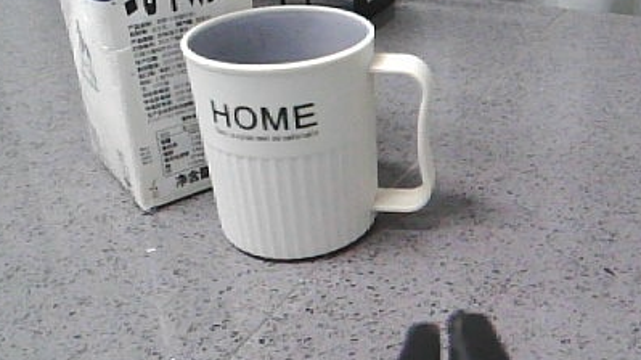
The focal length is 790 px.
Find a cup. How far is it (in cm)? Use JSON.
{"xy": [281, 74], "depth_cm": 31.3}
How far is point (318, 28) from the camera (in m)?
0.377
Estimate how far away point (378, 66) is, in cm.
34.2
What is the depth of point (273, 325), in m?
0.323
